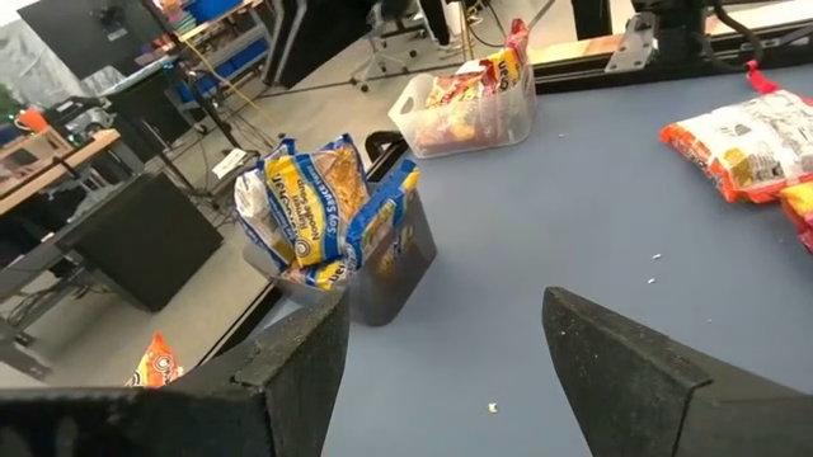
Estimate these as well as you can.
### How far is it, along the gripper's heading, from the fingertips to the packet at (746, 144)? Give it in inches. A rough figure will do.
Roughly 10 inches.

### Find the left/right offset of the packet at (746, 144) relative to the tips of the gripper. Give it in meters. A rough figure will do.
Right by 0.27 meters.

